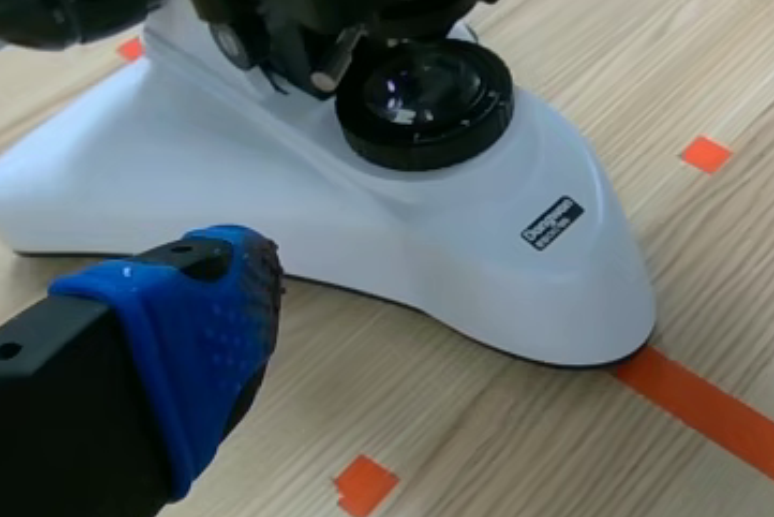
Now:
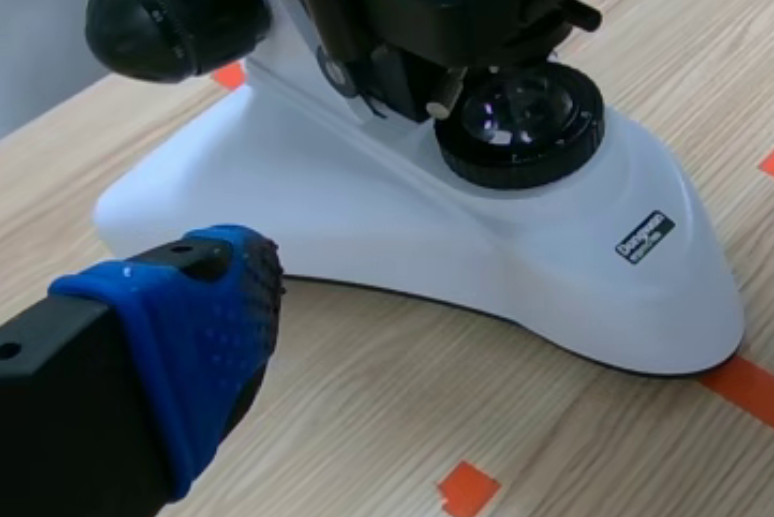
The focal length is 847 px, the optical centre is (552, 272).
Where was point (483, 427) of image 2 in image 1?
[384, 420]
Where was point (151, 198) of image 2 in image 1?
[36, 175]
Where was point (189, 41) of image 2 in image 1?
[70, 5]
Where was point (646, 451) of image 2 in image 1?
[552, 444]
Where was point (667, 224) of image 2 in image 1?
[576, 210]
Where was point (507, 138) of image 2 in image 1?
[410, 117]
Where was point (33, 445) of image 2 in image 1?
on the gripper
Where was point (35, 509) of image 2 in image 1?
on the gripper
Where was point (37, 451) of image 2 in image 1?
on the gripper
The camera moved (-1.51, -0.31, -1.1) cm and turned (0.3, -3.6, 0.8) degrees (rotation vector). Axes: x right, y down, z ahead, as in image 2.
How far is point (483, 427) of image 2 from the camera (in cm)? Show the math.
In image 1: (384, 420)
Lens distortion: small
Without the rotation = (384, 420) rotated by (-0.3, 3.6, -0.8) degrees = (441, 425)
Parallax in x = 441 - 483 = -42 px
Pixels from centre = 441 - 552 = -111 px
Depth = (focal length × move right - pixels from centre × move ahead) / parallax = (847 × (-1.51) - (-111) × (-1.1)) / (-42) = (-1278.97 - 122.1) / (-42) = -1401.07 / (-42) = 33.4 cm
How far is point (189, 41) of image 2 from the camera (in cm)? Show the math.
In image 1: (70, 5)
Lens distortion: small
Without the rotation = (70, 5) rotated by (-0.3, 3.6, -0.8) degrees = (135, 25)
Parallax in x = 135 - 189 = -54 px
Pixels from centre = 135 - 552 = -417 px
Depth = (focal length × move right - pixels from centre × move ahead) / parallax = (847 × (-1.51) - (-417) × (-1.1)) / (-54) = (-1278.97 - 458.7) / (-54) = -1737.67 / (-54) = 32.2 cm
